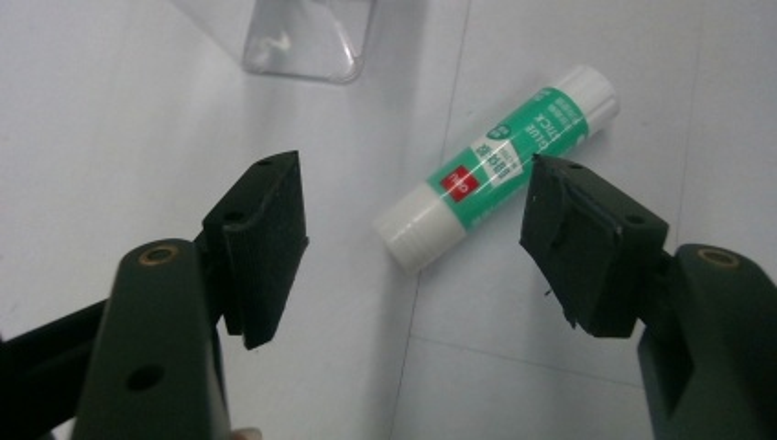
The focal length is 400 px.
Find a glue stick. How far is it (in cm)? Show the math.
Pixel: (495, 167)
Edges: (391, 251), (606, 79)
Apparent size = √((606 − 391)² + (251 − 79)²) = 275 px
Physical size ≈ 9.5 cm
Distance = focal length × physical size ÷ apparent size = 400 × 9.5 ÷ 275 = 13.8 cm
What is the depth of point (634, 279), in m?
0.078
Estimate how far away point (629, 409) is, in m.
0.142
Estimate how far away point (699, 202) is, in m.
0.148
